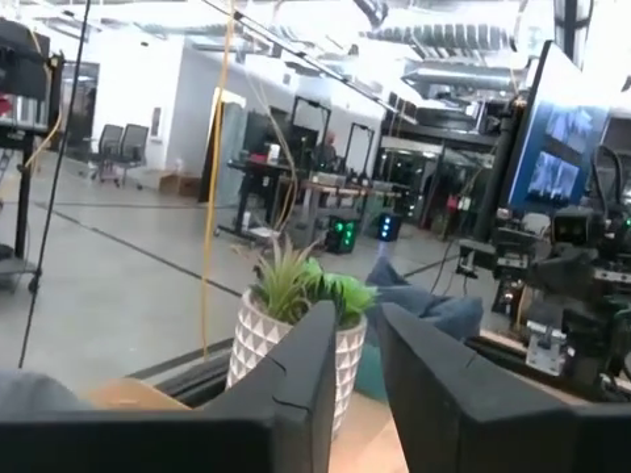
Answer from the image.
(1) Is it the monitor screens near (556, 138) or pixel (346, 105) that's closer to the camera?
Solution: the monitor screens near (556, 138)
